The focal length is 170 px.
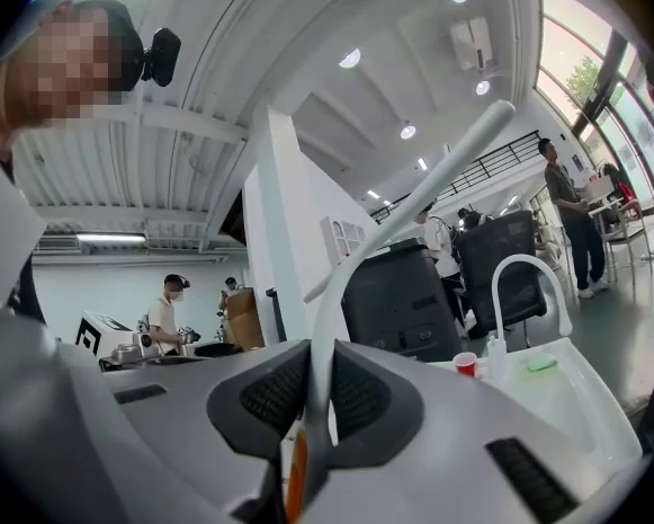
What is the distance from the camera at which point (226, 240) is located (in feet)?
10.41

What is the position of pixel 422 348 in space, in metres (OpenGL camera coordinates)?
(0.471, -0.430, -0.729)

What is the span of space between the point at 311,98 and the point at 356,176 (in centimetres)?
342.2

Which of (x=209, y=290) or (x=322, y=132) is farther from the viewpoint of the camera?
(x=322, y=132)

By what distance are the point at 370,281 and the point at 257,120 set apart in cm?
153.9

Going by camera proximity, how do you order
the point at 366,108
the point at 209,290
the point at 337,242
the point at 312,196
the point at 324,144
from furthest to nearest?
the point at 324,144
the point at 366,108
the point at 209,290
the point at 337,242
the point at 312,196

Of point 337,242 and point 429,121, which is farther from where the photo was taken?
point 429,121

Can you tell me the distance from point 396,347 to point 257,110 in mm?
2035

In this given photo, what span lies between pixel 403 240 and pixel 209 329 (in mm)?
3938

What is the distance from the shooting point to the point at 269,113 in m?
0.99

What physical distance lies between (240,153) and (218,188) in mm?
674

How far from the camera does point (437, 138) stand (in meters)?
4.49

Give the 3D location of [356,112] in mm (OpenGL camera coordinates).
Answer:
(874, 4388, -3969)

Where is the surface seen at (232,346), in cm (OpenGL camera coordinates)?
(-91.2, -82.4, -143.3)

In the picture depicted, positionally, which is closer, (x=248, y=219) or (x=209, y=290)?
(x=248, y=219)

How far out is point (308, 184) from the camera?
40.59 inches

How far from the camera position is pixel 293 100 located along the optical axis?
1.05m

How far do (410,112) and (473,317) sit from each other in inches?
240.04

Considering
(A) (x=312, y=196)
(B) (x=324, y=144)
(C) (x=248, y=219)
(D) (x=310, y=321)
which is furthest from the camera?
(B) (x=324, y=144)

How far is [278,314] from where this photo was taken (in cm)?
146.4

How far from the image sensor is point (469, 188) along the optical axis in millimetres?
4129

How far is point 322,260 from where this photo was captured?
89.5 cm

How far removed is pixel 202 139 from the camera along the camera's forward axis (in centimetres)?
130.9
